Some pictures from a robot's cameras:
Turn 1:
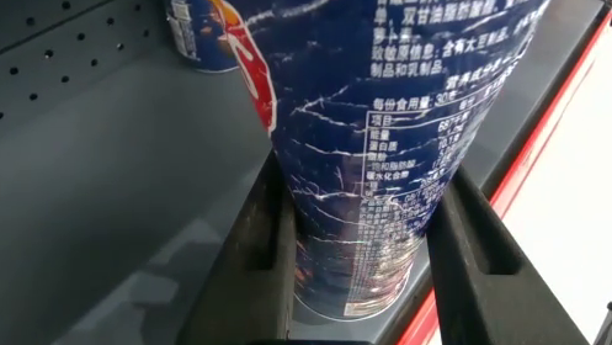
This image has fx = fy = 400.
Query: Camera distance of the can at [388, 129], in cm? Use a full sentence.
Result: From where the picture was taken, the can at [388, 129] is about 6.3 cm away.
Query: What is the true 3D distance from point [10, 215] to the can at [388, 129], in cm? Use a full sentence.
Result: Point [10, 215] and the can at [388, 129] are 27.7 cm apart.
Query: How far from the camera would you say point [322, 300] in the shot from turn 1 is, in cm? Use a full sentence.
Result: Point [322, 300] in the shot from turn 1 is at a depth of 13.4 cm.
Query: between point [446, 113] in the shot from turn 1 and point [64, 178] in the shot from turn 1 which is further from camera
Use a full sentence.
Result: Of point [446, 113] in the shot from turn 1 and point [64, 178] in the shot from turn 1, the more distant from the viewpoint is point [64, 178] in the shot from turn 1.
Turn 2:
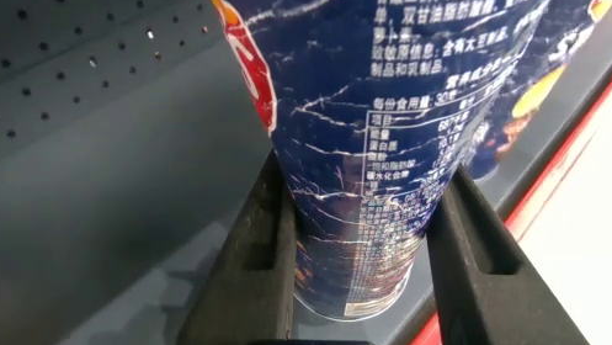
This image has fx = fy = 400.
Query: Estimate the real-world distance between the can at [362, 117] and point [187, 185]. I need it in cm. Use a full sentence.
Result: The estimated distance from point [187, 185] to the can at [362, 117] is 24.8 cm.
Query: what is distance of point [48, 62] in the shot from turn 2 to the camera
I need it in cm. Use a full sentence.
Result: Point [48, 62] in the shot from turn 2 appears at a camera distance of 28.9 cm.
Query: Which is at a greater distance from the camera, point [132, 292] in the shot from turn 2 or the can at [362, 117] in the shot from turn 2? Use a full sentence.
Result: Ranking point [132, 292] in the shot from turn 2 and the can at [362, 117] in the shot from turn 2 by depth, the farther comes out as point [132, 292] in the shot from turn 2.
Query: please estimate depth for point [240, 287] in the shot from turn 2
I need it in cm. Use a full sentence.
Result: Along the camera's viewing axis, point [240, 287] in the shot from turn 2 is 7.8 cm out.
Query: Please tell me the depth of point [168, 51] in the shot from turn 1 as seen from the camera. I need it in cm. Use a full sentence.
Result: The camera depth at point [168, 51] in the shot from turn 1 is 35.2 cm.
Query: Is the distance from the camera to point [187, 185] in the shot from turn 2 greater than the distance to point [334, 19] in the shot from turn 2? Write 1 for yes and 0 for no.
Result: 1
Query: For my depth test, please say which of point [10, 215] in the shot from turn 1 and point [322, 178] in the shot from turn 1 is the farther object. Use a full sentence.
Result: Between point [10, 215] in the shot from turn 1 and point [322, 178] in the shot from turn 1, the greater distance from the camera belongs to point [10, 215] in the shot from turn 1.
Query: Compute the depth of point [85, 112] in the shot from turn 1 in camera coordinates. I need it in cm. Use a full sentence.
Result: The image puts point [85, 112] in the shot from turn 1 at a depth of 30.6 cm.
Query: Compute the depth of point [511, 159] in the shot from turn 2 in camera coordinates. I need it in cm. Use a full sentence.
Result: The z-distance from the camera to point [511, 159] in the shot from turn 2 is 31.8 cm.
